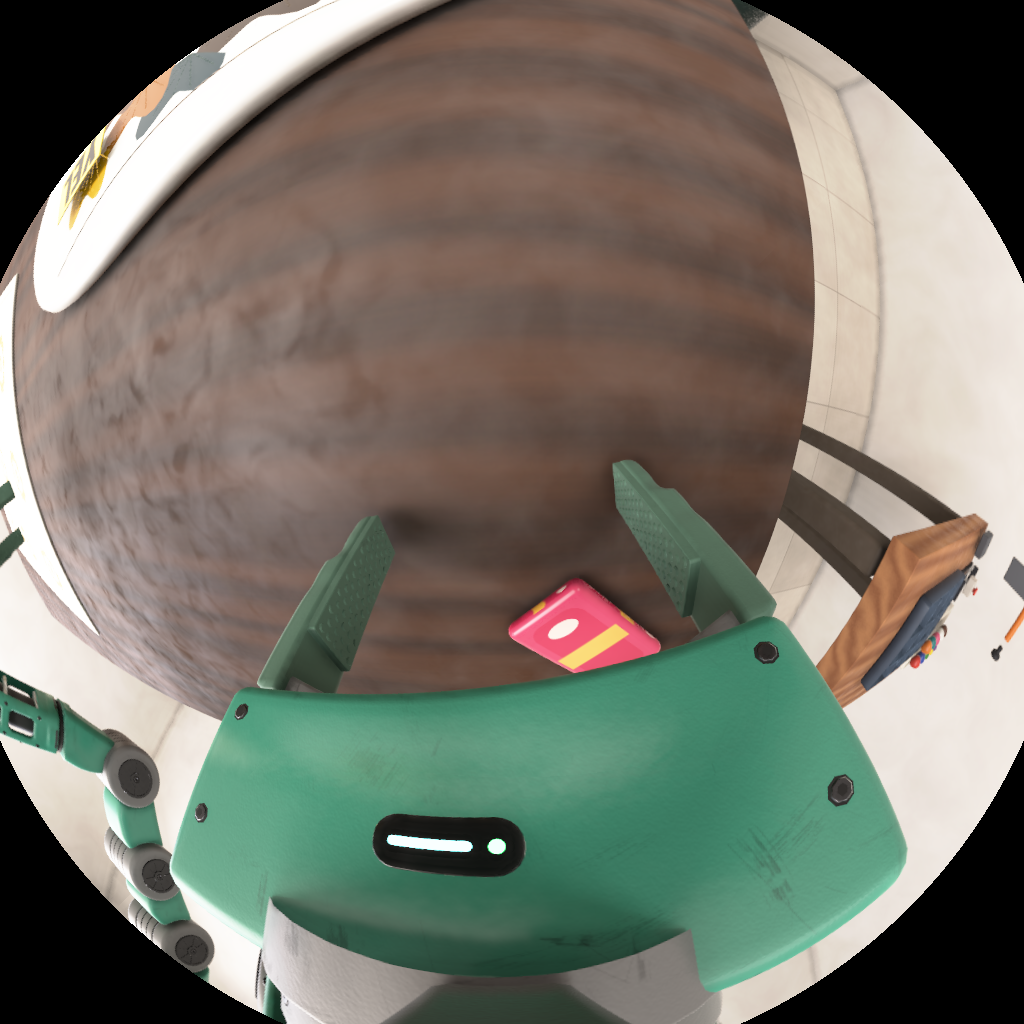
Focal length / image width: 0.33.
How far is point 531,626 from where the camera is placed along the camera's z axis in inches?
6.97

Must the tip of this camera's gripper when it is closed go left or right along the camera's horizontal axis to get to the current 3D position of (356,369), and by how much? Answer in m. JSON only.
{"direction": "left", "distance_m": 0.058}

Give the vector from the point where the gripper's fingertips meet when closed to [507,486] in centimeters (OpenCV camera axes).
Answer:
(0.5, -1.1, 0.4)

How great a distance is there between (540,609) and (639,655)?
8.2 cm

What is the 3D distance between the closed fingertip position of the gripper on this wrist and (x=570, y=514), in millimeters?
36

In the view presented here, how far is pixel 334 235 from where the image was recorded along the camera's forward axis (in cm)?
9.2

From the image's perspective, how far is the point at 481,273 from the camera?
4.19 inches

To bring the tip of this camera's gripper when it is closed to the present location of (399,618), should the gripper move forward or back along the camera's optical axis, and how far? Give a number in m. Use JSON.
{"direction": "forward", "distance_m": 0.043}

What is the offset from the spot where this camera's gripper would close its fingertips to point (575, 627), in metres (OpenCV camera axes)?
(0.042, 0.065, 0.032)

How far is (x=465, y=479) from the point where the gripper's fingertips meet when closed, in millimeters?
20

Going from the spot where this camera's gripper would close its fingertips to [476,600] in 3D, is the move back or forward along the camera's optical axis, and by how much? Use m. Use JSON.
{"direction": "forward", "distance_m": 0.036}

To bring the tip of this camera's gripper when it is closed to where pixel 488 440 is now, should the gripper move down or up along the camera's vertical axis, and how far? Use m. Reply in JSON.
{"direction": "up", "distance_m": 0.030}

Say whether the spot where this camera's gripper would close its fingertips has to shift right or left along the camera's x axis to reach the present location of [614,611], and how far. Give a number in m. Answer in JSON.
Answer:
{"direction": "right", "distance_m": 0.064}

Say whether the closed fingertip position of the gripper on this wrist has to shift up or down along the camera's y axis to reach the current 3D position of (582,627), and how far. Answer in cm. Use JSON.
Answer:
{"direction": "down", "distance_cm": 6.5}

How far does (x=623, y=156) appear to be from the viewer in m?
0.08

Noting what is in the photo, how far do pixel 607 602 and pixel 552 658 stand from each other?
0.166 feet

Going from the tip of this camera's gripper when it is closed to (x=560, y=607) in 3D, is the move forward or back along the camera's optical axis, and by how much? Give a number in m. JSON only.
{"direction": "forward", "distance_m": 0.024}

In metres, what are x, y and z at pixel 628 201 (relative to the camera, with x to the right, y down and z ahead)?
(0.047, -0.125, 0.090)

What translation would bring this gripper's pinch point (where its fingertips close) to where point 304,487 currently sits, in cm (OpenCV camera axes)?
(-9.6, -1.2, 0.0)

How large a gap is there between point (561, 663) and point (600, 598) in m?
0.06
